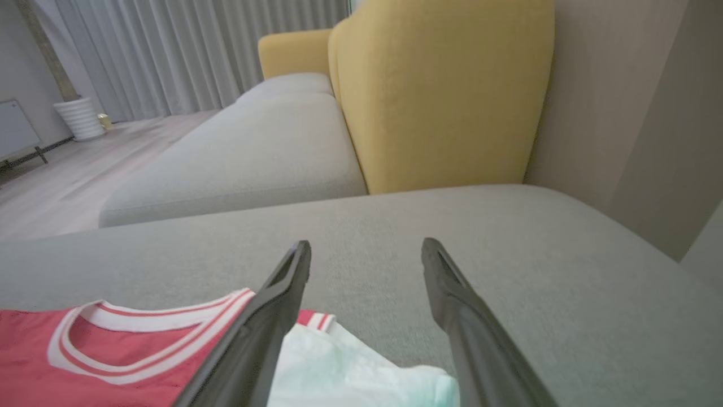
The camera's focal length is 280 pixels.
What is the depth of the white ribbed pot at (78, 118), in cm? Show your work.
Physical size ≈ 26.9 cm
Edges: (67, 124), (94, 111)
Apparent size = √((94 - 67)² + (124 - 111)²) = 30 px
Depth = focal length × physical size / apparent size = 280 × 26.9 / 30 = 251.1 cm
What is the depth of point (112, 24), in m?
2.80
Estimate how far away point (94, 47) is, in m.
2.87
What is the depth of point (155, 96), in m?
3.21
